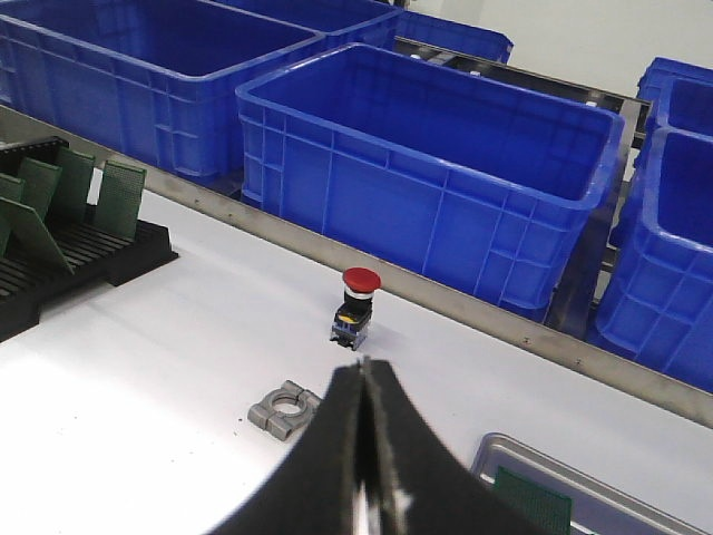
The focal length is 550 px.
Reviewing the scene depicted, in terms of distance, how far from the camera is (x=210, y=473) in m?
0.399

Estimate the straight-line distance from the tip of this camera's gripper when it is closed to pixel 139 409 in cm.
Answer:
37.6

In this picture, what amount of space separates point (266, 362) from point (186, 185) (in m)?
0.338

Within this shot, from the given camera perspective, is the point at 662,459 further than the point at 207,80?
No

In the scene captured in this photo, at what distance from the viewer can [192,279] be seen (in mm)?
609

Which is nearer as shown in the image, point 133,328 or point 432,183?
point 133,328

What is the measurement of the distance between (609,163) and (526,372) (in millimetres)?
253

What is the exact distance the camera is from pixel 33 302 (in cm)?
49.2

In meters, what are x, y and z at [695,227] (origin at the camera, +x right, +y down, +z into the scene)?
(0.480, -0.037, 0.776)

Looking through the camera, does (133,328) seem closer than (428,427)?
No

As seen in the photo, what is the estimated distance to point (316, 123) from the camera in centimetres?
61.4

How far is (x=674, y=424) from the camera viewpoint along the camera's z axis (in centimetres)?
55.2

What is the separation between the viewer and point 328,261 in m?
0.690

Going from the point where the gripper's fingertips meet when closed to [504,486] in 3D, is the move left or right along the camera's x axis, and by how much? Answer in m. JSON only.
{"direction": "right", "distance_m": 0.116}

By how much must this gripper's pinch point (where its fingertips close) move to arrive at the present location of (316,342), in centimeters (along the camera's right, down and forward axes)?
(-4.0, 5.7, 43.7)

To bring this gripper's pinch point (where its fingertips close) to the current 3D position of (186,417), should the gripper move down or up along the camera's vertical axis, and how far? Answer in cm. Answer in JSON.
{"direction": "down", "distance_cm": 9.7}

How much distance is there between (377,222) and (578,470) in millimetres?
329

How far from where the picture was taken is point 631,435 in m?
0.524

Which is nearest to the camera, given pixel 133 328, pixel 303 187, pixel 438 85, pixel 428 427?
pixel 428 427

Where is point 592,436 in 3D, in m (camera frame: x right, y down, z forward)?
(0.221, 0.168, 0.512)

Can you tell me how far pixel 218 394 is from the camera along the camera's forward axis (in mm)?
469

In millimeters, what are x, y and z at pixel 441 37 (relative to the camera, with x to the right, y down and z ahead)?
(351, -862, 2189)

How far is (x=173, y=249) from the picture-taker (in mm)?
658

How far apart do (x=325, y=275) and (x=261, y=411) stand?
0.829ft

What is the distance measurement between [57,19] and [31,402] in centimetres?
74.6

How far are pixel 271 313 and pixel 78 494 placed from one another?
255mm

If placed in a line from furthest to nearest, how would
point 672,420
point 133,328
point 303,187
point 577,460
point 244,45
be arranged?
point 244,45 → point 303,187 → point 672,420 → point 133,328 → point 577,460
